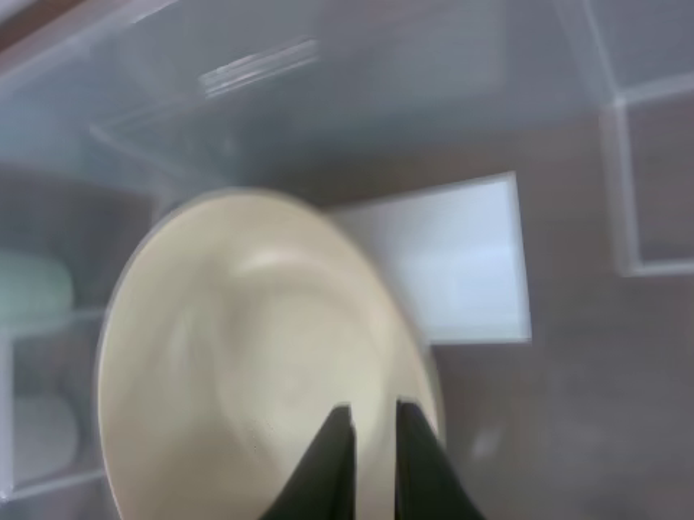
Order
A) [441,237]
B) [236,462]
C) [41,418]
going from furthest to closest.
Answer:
[41,418], [236,462], [441,237]

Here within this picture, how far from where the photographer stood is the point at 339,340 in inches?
10.05

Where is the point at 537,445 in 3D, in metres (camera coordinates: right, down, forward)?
(0.084, 0.082, 0.203)

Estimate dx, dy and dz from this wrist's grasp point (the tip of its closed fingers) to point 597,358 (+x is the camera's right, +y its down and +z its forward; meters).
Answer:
(0.102, 0.007, 0.097)

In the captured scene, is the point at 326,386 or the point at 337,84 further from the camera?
the point at 326,386

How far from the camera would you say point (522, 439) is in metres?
0.206

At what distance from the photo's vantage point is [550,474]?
0.656 feet

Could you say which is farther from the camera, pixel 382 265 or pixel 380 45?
pixel 382 265

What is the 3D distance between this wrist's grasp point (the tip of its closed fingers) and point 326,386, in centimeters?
16.7

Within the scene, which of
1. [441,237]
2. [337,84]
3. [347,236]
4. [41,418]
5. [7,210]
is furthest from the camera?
[7,210]

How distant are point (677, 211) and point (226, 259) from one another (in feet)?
0.719

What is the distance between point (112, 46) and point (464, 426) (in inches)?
8.50

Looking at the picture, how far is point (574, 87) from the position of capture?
184 millimetres

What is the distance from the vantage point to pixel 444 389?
0.225m

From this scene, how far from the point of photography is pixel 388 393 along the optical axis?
0.776 feet

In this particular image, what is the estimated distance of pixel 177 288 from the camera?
10.75 inches

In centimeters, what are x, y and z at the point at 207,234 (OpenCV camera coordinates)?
(-7.5, -1.4, 25.5)

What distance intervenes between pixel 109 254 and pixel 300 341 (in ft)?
0.602

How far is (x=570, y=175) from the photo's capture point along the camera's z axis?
200mm

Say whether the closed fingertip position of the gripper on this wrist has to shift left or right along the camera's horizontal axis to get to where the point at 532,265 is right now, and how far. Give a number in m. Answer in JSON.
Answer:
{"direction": "right", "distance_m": 0.080}

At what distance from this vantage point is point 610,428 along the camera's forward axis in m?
0.189

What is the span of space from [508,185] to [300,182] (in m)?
0.117

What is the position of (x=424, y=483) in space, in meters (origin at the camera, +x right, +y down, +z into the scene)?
(0.011, 0.031, 0.066)

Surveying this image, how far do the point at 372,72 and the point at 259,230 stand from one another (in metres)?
0.106

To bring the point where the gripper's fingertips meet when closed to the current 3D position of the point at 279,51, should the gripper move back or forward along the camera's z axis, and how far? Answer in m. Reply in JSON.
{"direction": "forward", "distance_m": 0.080}

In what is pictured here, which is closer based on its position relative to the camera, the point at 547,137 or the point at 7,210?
the point at 547,137

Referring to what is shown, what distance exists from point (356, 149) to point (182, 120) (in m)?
0.087
